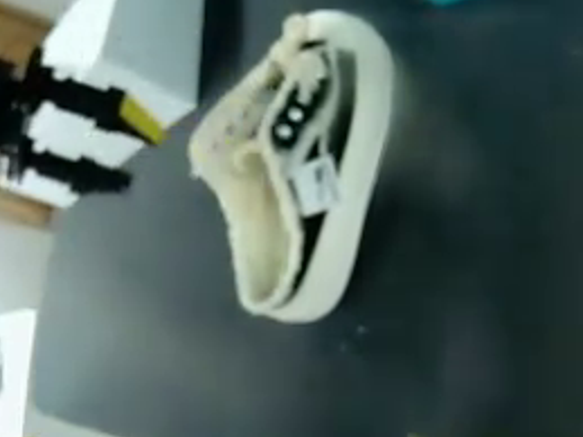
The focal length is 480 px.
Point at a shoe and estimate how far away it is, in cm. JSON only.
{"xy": [305, 163], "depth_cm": 30.8}
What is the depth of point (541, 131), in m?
0.245
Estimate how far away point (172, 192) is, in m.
0.556
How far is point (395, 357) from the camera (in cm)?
29.8
